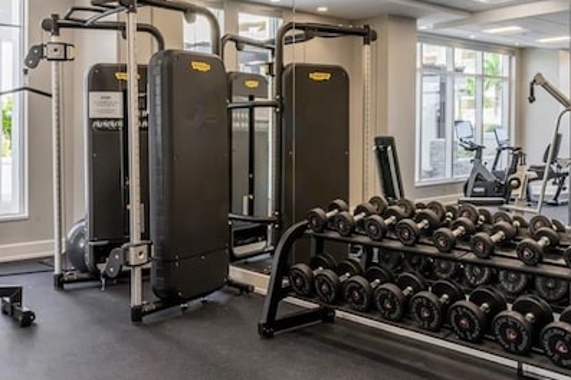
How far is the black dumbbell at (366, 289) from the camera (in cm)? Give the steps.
Opposite edges: (376, 265), (351, 308)
Real size ≈ 30.4 cm
Size in pixels = √((376 − 351)² + (308 − 265)²) = 50 px
Focal length ≈ 600 px
Distance = focal length × real size / size in pixels = 600 × 30.4 / 50 = 364.8 cm
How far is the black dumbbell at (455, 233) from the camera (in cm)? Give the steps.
Opposite edges: (436, 248), (468, 218)
Real size ≈ 24.5 cm
Size in pixels = √((468 − 436)² + (248 − 218)²) = 44 px
Distance = focal length × real size / size in pixels = 600 × 24.5 / 44 = 334.1 cm
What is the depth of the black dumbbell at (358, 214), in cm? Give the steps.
Opposite edges: (331, 226), (387, 204)
Real size ≈ 38.9 cm
Size in pixels = √((387 − 331)² + (226 − 204)²) = 60 px
Distance = focal length × real size / size in pixels = 600 × 38.9 / 60 = 389.0 cm
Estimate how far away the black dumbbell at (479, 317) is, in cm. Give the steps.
Opposite edges: (493, 288), (456, 336)
Real size ≈ 31.5 cm
Size in pixels = √((493 − 456)² + (336 − 288)²) = 61 px
Distance = focal length × real size / size in pixels = 600 × 31.5 / 61 = 309.8 cm
